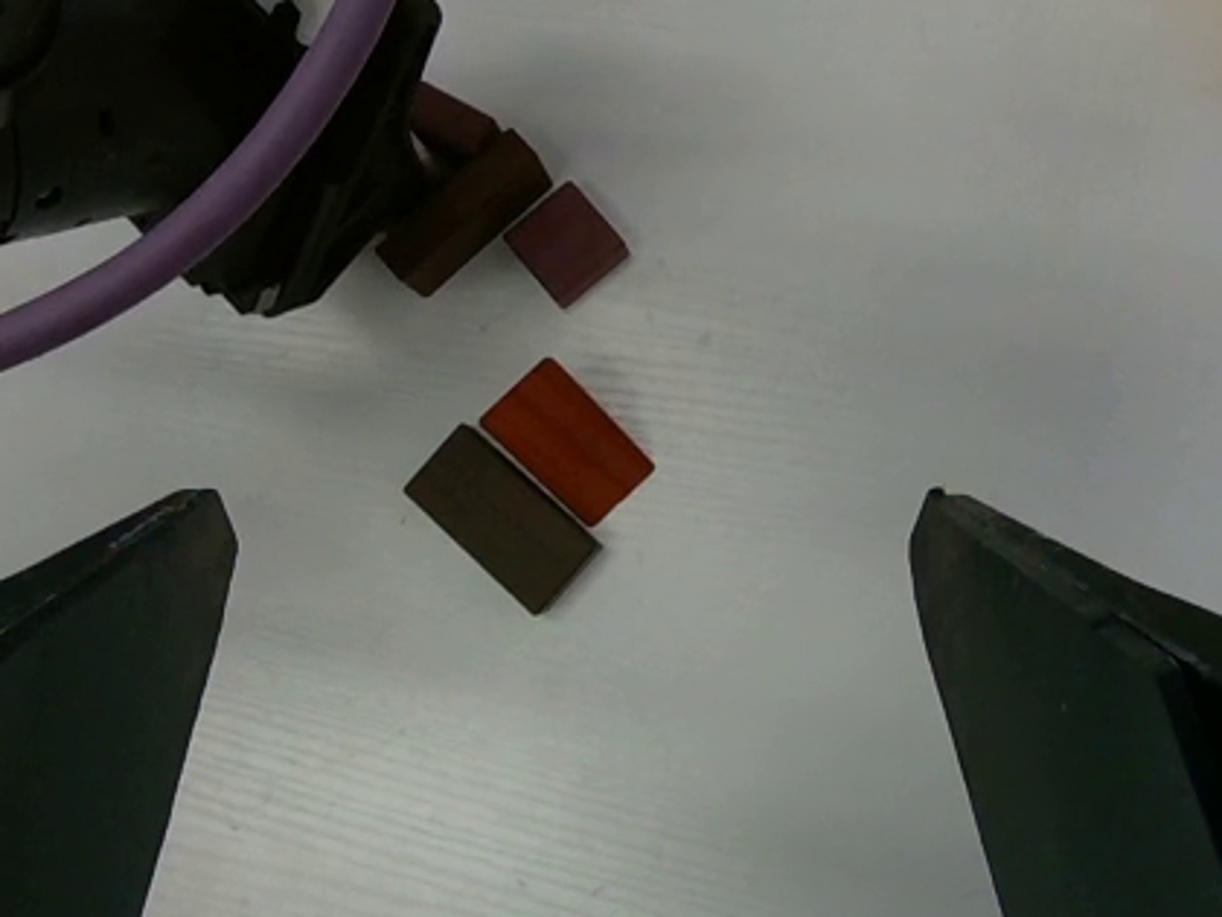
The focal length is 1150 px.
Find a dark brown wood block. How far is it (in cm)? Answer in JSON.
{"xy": [568, 245], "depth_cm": 37.2}
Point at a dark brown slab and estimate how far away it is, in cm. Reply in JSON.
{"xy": [487, 505], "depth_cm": 36.3}
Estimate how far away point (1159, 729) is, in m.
0.085
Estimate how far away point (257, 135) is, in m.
0.176
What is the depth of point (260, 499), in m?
0.389
